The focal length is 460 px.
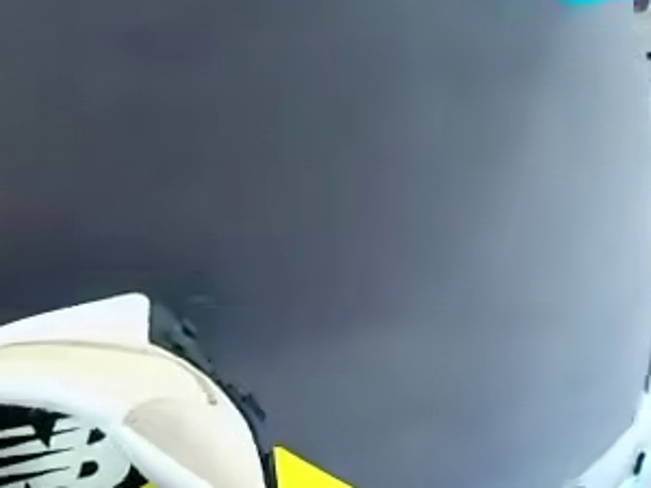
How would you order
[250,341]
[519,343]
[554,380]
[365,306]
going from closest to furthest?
[250,341], [365,306], [519,343], [554,380]

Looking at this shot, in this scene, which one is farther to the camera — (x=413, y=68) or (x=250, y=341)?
(x=413, y=68)

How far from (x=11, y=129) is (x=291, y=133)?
0.16 metres

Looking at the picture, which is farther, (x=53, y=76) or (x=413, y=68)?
(x=413, y=68)

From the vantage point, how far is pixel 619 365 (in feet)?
1.88

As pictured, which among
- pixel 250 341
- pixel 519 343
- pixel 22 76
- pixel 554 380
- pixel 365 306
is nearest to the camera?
pixel 22 76

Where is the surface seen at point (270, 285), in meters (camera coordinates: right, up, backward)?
(-0.032, -0.024, -0.266)

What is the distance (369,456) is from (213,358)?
15.3 centimetres

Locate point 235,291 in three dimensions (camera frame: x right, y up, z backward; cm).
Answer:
(-5.1, -2.7, -25.5)

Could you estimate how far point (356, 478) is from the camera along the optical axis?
313 mm

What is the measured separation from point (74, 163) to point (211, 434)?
0.18 meters

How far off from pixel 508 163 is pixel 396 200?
0.460 ft

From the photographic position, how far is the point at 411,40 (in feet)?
1.04

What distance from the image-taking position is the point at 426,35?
32.5 centimetres

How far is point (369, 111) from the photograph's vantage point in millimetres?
299

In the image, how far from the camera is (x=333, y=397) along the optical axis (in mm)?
295

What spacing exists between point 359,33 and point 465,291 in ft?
0.69

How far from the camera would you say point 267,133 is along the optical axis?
10.27 inches

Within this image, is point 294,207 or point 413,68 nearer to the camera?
point 294,207

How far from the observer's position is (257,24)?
25.3cm

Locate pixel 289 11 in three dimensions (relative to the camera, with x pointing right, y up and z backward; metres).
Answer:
(-0.017, 0.148, -0.264)

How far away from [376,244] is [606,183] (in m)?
0.39

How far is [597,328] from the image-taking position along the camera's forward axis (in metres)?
0.51
